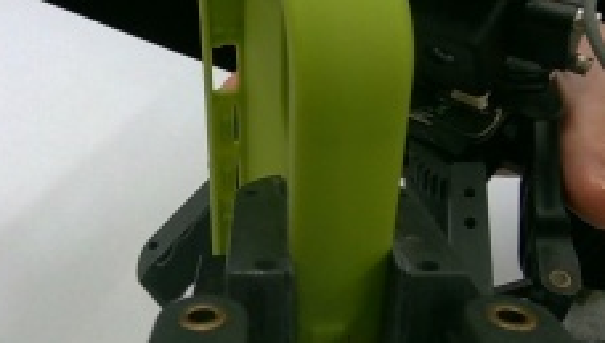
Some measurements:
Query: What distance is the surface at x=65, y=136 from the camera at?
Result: 360 millimetres
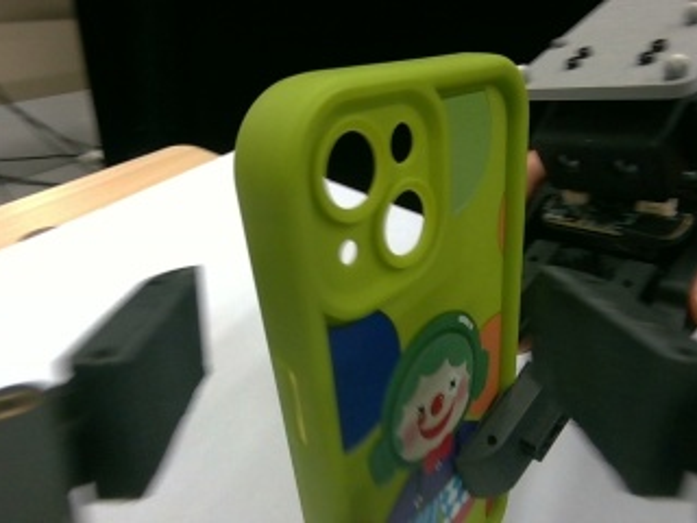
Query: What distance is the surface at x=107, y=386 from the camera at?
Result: 60 millimetres
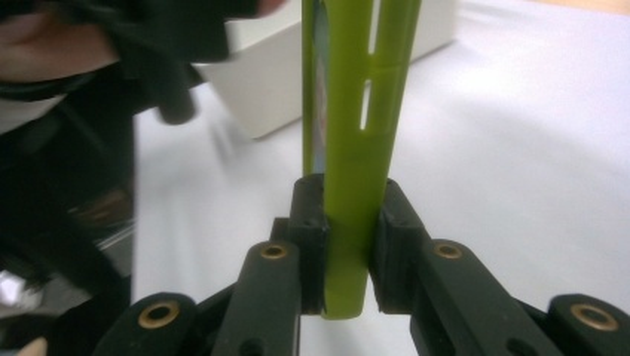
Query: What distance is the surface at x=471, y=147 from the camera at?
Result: 246 millimetres
